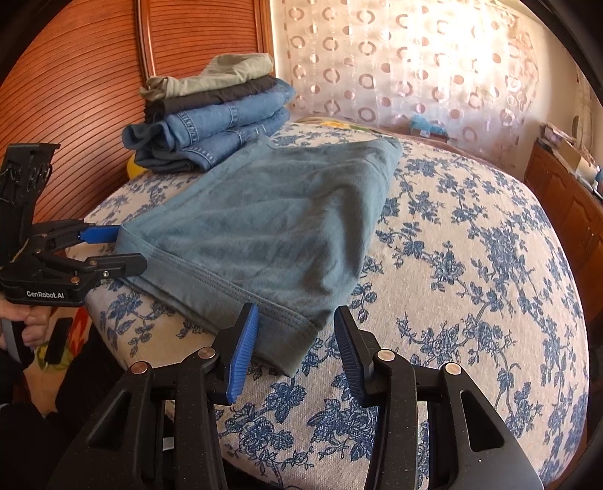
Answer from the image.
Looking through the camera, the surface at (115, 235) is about 7.6 inches away.
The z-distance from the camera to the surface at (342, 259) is 6.2 inches.
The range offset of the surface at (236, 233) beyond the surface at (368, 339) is 3.9 inches.
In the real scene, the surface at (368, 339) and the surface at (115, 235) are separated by 9.9 inches, point to point.
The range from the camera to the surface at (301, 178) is 9.3 inches.
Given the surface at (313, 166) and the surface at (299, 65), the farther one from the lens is the surface at (299, 65).
